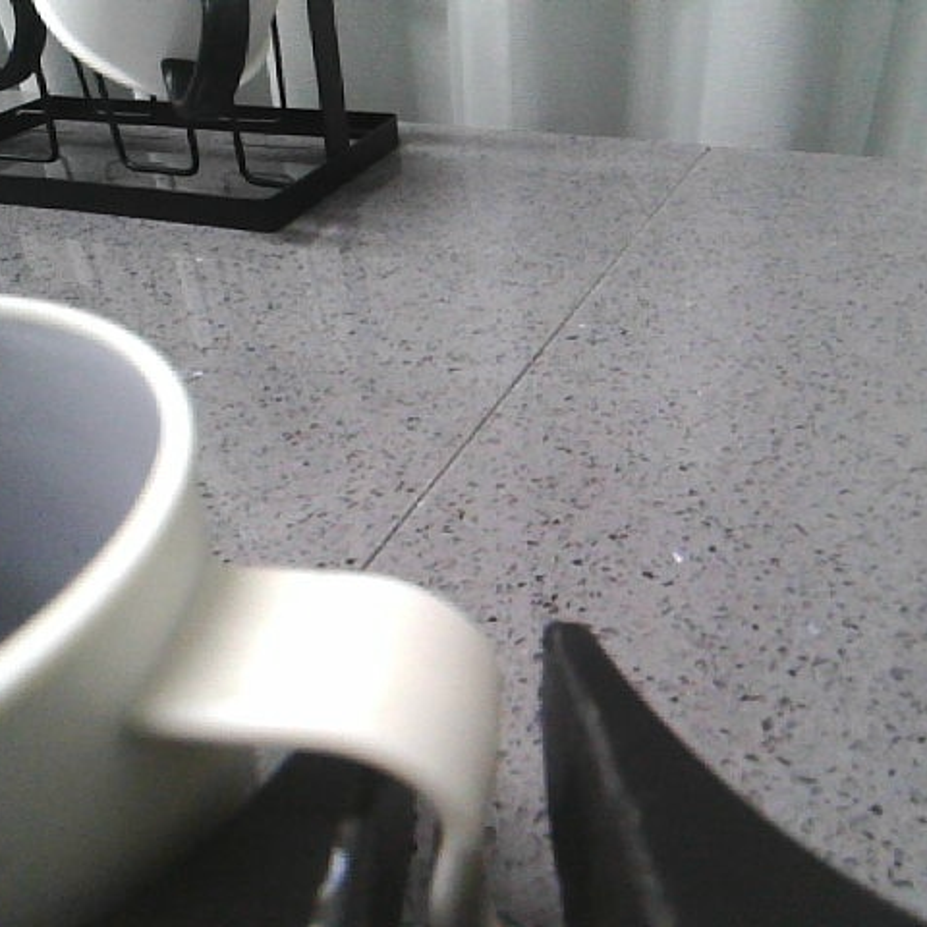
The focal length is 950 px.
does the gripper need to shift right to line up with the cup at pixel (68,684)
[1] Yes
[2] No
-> [2]
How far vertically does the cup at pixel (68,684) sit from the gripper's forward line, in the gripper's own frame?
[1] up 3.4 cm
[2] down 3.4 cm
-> [1]
